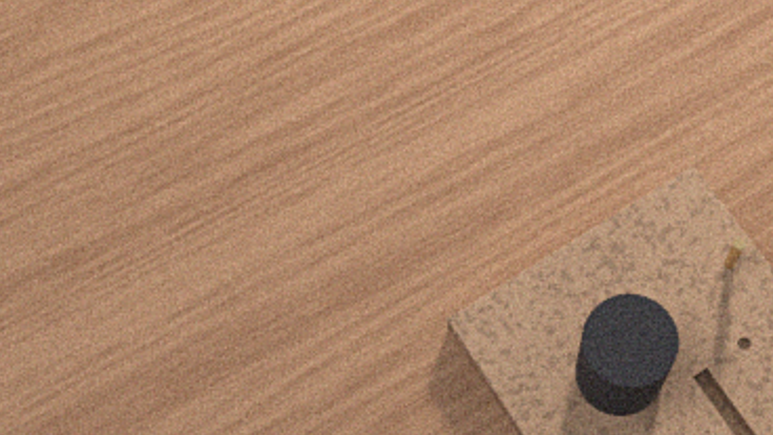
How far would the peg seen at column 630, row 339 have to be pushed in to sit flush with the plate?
~44 millimeters
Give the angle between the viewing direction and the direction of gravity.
~22°
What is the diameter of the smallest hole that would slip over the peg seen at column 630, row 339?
~31 millimeters
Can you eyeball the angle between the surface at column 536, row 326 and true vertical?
~90°
